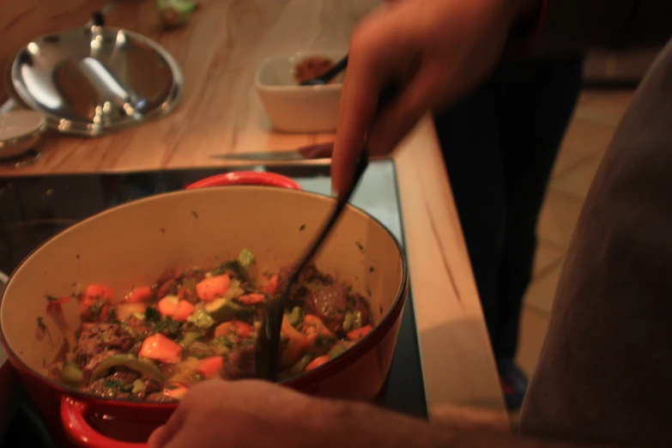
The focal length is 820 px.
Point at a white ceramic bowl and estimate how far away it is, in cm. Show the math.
Position in the image: (297, 97)
Endpoints: (257, 68), (337, 120)
Size in the image = √((337 − 257)² + (120 − 68)²) = 95 px
Real size ≈ 10.6 cm
Distance from the camera = focal length × real size / size in the image = 820 × 10.6 / 95 = 91.5 cm
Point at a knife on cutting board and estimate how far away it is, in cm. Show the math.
Position in the image: (286, 154)
Endpoints: (210, 156), (387, 158)
Size in the image = √((387 − 210)² + (158 − 156)²) = 177 px
Real size ≈ 19.0 cm
Distance from the camera = focal length × real size / size in the image = 820 × 19.0 / 177 = 88.0 cm
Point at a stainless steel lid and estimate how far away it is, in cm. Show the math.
Position in the image: (96, 80)
Endpoints: (10, 75), (180, 83)
Size in the image = √((180 − 10)² + (83 − 75)²) = 170 px
Real size ≈ 21.2 cm
Distance from the camera = focal length × real size / size in the image = 820 × 21.2 / 170 = 102.3 cm
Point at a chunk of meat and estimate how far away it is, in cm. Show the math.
Position in the image: (101, 341)
Endpoints: (75, 348), (130, 334)
Size in the image = √((130 − 75)² + (348 − 334)²) = 57 px
Real size ≈ 4.5 cm
Distance from the camera = focal length × real size / size in the image = 820 × 4.5 / 57 = 64.7 cm
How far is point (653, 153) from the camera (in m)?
0.522
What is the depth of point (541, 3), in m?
0.625
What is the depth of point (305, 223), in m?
0.700
